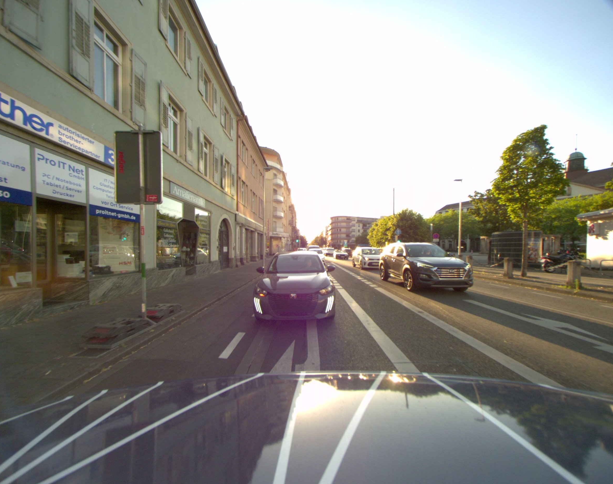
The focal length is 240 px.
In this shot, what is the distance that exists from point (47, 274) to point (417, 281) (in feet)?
31.4

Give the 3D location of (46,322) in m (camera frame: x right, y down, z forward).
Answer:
(-5.04, 1.57, 4.45)

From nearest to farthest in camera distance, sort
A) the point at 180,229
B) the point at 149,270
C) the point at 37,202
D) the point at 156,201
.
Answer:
the point at 156,201 → the point at 37,202 → the point at 149,270 → the point at 180,229

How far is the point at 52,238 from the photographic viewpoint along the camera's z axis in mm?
5397

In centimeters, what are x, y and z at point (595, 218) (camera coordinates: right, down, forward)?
(1991, -158, 1677)

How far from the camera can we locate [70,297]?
5.27 meters

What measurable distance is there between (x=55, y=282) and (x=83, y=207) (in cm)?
196

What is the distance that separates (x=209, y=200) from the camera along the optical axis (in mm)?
12442

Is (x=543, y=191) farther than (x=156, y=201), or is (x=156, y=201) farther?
(x=543, y=191)

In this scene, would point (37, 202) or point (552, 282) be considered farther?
point (552, 282)

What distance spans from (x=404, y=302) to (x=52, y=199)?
8713 mm

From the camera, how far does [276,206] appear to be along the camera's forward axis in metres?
47.4

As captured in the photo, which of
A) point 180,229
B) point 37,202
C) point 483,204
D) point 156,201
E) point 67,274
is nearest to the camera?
point 156,201

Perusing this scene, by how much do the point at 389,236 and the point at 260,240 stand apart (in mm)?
21257

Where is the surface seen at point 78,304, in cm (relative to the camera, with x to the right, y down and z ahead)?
(-517, 142, 525)

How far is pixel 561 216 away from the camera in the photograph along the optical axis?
53283 mm

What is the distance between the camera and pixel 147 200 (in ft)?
13.3

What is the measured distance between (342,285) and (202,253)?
6.98m

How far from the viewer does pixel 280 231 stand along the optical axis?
151 ft

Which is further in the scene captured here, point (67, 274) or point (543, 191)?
point (543, 191)

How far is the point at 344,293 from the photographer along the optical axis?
851 cm

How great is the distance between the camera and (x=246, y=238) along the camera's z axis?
21372mm

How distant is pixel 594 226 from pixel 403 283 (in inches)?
754
